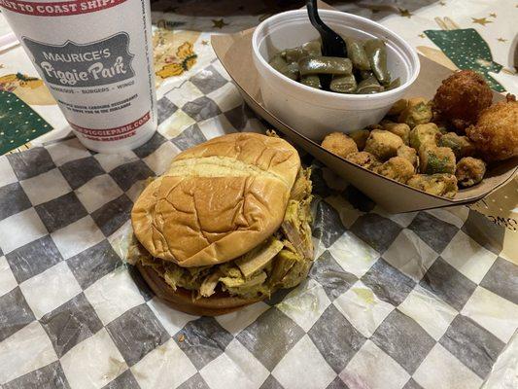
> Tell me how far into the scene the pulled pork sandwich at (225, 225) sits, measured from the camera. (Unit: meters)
0.304 m.
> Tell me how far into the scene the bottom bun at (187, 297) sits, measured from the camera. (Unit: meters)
0.323 m.
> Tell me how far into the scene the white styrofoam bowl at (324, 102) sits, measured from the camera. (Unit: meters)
0.369 m.
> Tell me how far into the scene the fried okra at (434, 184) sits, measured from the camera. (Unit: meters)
0.336 m.
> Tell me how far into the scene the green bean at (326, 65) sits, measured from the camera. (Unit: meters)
0.387 m.
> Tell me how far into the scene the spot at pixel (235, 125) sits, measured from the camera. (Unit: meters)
0.438 m.
